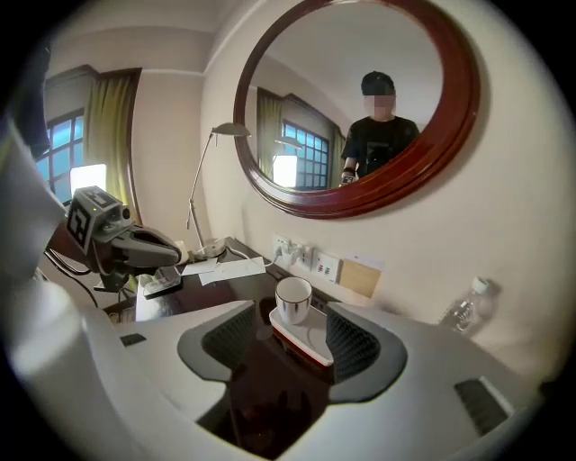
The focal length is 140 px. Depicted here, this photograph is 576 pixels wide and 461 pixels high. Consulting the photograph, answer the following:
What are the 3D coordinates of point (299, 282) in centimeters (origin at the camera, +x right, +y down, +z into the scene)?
(2.0, 11.2, 29.7)

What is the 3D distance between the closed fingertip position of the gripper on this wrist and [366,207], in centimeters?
24.3

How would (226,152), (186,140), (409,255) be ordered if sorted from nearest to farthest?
(409,255), (226,152), (186,140)

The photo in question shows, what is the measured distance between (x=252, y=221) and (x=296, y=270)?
0.313 metres

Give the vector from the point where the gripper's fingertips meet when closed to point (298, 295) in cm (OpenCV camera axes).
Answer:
(2.3, 7.5, 15.4)

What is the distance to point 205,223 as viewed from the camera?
1236 millimetres

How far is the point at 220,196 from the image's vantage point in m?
0.871

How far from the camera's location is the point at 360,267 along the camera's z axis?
320mm

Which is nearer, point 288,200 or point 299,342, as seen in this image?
point 299,342

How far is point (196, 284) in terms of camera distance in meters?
0.436

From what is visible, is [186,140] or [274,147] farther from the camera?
[186,140]

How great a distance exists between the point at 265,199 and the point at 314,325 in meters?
0.413

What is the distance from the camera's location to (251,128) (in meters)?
0.463

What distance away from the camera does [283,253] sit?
42.3cm

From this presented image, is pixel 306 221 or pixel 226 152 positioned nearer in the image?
pixel 306 221

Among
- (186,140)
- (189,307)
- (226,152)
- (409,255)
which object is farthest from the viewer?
(186,140)

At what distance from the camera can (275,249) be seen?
1.752 feet

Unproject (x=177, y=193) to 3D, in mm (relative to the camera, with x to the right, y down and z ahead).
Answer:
(-999, -354, 975)

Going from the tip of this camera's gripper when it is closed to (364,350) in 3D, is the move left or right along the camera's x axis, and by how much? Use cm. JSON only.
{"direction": "right", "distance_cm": 5.1}

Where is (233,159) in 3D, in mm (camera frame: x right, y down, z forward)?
(-297, -382, 628)

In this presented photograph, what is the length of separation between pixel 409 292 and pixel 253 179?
600 mm

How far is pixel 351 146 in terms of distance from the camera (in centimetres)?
25.0

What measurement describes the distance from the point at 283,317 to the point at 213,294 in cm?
27.4

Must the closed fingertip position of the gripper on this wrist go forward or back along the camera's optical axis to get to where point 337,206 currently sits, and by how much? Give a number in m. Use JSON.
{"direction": "forward", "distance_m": 0.191}

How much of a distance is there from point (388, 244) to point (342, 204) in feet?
0.443

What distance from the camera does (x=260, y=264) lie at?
0.572m

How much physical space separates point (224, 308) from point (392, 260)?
0.328 metres
